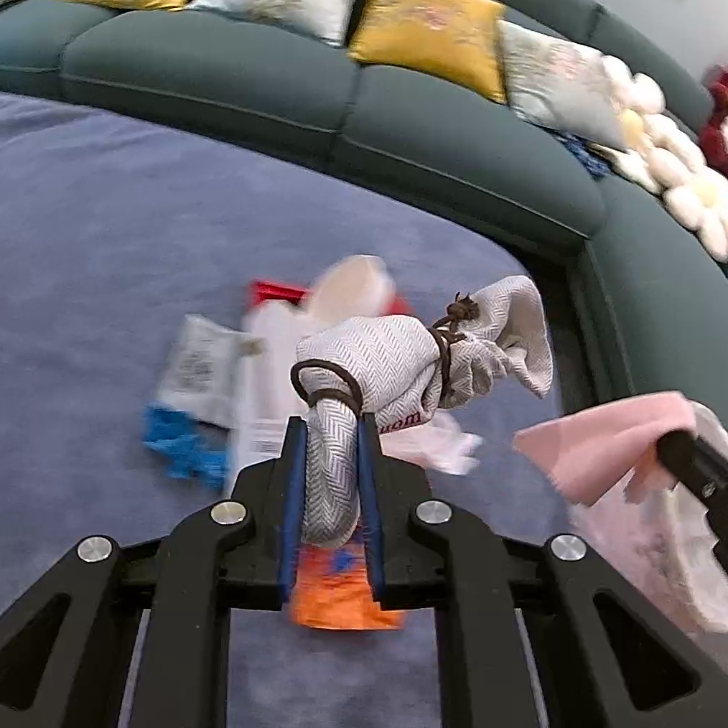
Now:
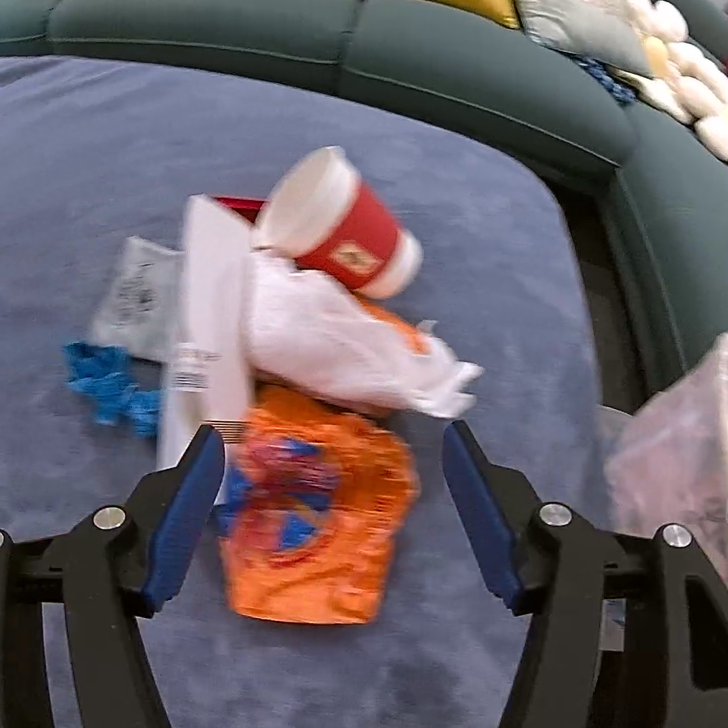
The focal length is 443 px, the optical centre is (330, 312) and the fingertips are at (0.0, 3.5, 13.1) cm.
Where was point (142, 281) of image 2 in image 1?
[203, 355]
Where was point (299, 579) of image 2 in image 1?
[344, 597]
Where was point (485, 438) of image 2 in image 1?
[471, 487]
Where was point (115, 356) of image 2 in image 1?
[185, 420]
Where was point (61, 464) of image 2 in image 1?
[137, 512]
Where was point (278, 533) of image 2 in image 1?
[330, 562]
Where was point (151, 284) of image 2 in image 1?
[210, 358]
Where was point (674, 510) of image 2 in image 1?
[627, 543]
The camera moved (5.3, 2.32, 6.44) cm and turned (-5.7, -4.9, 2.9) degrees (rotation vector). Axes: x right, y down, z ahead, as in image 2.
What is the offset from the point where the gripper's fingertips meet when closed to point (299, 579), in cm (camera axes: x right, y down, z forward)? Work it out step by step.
Same point in image 1: (344, 597)
Lens distortion: too large to triangulate
Depth by eye ~ 17.8 cm
Right of the camera ~ -1.5 cm
Down from the camera ~ 12.4 cm
From the fingertips = (right, down, depth) - fingertips = (-1.5, 12.4, 17.8) - (0.0, 3.5, 13.1) = (-1.5, 8.9, 4.7) cm
If I closed now, would that point be between the fingertips? no
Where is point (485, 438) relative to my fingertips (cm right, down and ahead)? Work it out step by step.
Same point in image 1: (471, 487)
Lens distortion: too large to triangulate
Depth by eye ~ 26.0 cm
Right of the camera ~ 9.8 cm
Down from the camera ~ 7.9 cm
From the fingertips = (right, down, depth) - fingertips = (9.8, 7.9, 26.0) - (0.0, 3.5, 13.1) = (9.8, 4.4, 12.9) cm
If I closed now, would that point be between the fingertips? no
